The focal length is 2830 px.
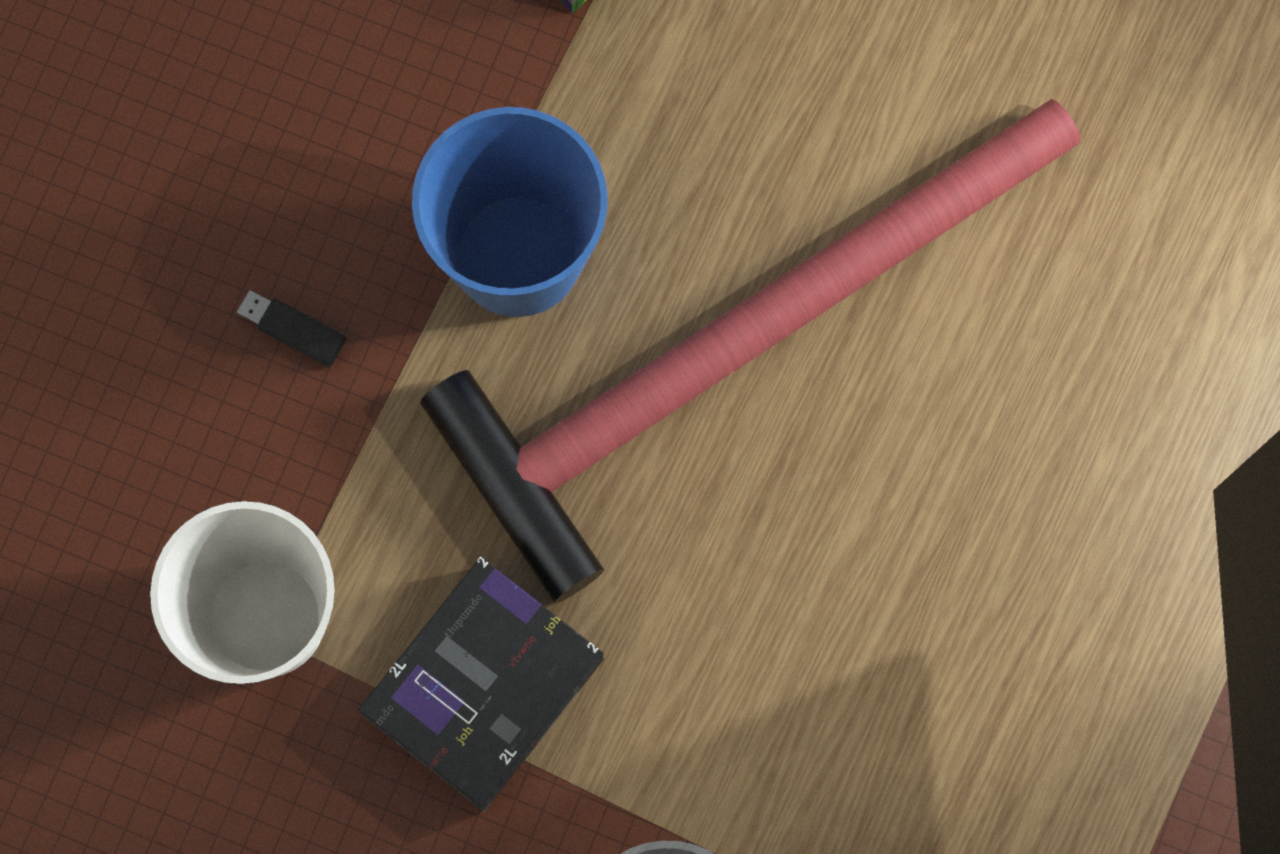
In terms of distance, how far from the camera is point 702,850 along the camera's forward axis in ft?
3.76

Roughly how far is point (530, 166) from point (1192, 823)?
0.42 metres

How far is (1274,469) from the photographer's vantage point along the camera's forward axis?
103.9cm

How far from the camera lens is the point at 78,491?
1.29 meters

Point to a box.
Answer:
(481,684)

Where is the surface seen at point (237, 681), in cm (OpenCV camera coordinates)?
(-16.9, 10.7, 119.2)

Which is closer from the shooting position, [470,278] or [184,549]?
[184,549]

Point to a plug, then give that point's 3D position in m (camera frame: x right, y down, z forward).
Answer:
[293,328], at (-0.158, -0.045, 1.294)

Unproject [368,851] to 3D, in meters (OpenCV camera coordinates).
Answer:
(-0.120, 0.188, 1.256)

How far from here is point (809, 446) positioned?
1.29m

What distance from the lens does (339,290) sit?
130.8 centimetres

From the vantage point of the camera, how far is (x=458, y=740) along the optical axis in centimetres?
123.8

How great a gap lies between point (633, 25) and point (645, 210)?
0.09m

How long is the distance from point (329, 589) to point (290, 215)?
205 millimetres

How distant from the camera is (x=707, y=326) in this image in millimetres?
1285

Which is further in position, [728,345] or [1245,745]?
[728,345]

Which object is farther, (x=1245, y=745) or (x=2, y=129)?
(x=2, y=129)

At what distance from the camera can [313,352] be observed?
50.88 inches

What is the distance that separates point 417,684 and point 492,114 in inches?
9.90
